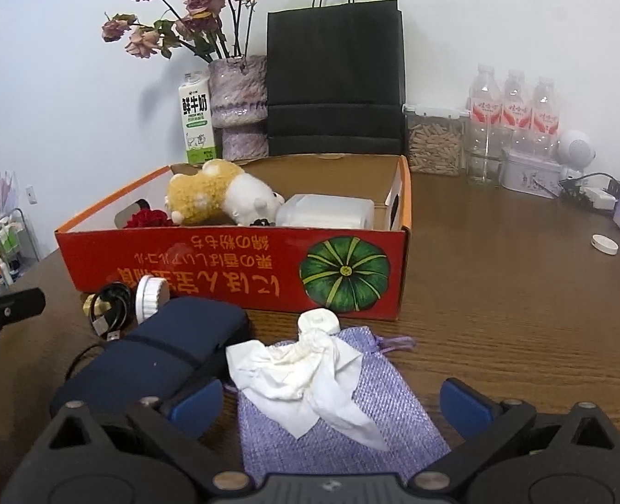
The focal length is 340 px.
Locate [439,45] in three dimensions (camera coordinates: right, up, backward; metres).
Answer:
(0.245, 0.425, -0.563)

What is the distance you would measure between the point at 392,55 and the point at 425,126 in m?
0.141

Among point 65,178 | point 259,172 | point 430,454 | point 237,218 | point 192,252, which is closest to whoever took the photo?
point 430,454

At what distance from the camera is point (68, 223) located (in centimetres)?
29.4

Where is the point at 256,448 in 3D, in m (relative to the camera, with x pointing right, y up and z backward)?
(-0.028, -0.097, -0.150)

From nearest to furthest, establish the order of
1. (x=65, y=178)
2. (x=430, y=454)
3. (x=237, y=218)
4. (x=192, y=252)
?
(x=430, y=454) → (x=192, y=252) → (x=237, y=218) → (x=65, y=178)

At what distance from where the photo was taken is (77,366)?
214 millimetres

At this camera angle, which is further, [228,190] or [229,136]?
[229,136]

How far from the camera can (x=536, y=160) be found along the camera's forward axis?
490 millimetres

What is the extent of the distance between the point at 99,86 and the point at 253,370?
1.142m

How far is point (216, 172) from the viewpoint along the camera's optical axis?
0.390 meters

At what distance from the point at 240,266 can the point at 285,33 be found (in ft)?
1.758

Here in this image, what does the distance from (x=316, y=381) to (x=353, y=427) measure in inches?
1.19

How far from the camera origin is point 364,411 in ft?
0.541

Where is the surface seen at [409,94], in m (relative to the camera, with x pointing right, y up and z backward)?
(0.195, 0.330, -0.634)

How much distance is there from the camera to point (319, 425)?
160mm

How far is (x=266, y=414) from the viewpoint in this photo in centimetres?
16.1

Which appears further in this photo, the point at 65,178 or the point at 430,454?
the point at 65,178

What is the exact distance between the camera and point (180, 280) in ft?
0.856

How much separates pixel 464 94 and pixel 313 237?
57.8 cm

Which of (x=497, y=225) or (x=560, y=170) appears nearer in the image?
(x=497, y=225)

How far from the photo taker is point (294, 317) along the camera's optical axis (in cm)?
24.9

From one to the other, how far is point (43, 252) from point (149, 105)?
1174 millimetres
